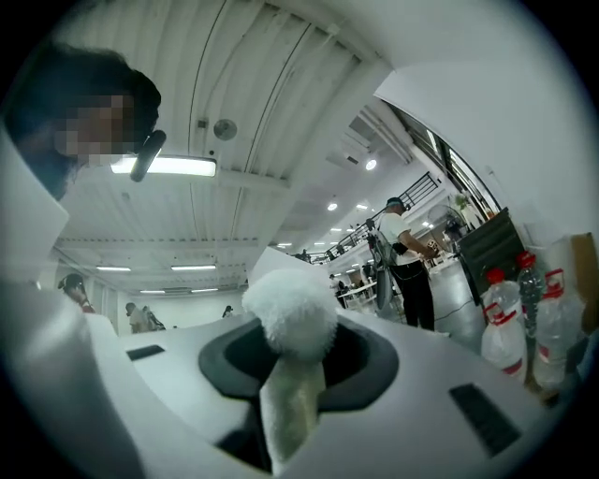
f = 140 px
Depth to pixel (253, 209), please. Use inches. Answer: 97.7 inches
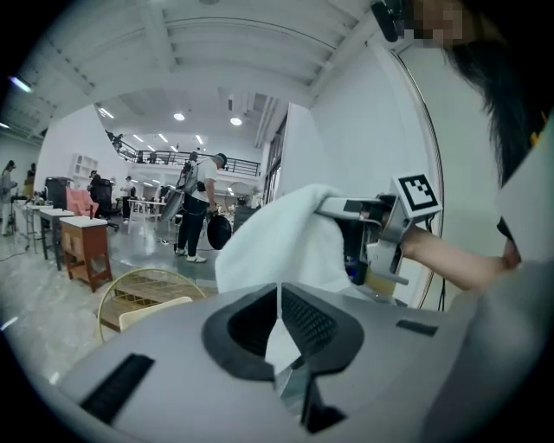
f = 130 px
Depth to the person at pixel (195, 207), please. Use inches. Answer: 61.8 inches
